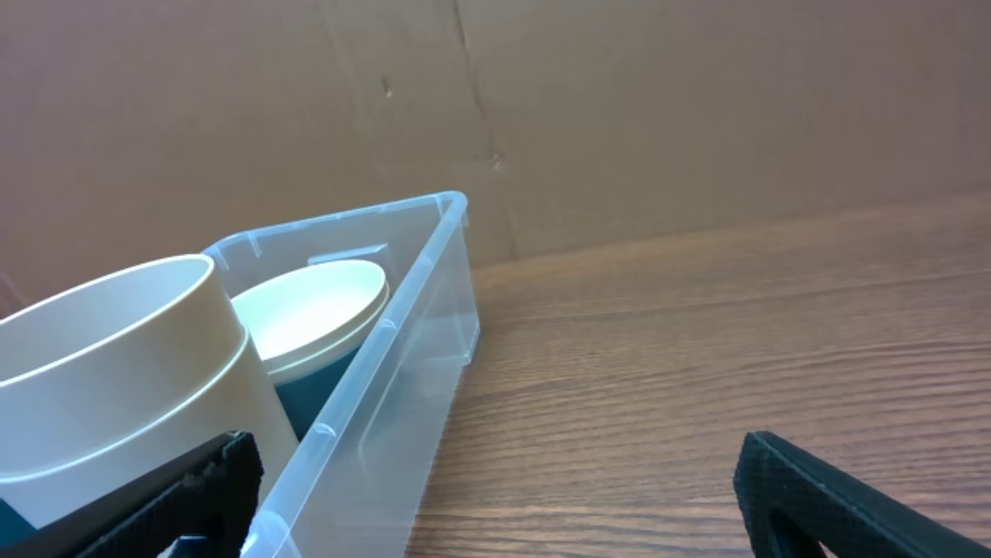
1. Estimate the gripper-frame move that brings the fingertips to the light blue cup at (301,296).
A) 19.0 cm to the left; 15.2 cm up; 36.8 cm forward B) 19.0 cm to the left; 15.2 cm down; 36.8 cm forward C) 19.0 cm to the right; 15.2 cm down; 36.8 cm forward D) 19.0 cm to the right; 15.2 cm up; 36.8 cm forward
B) 19.0 cm to the left; 15.2 cm down; 36.8 cm forward
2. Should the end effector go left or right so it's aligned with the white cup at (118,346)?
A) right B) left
B) left
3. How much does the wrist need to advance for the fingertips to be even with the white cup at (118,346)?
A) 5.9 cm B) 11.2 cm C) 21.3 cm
A) 5.9 cm
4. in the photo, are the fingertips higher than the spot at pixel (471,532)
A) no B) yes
B) yes
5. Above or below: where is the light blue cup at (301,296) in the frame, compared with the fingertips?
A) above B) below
A) above
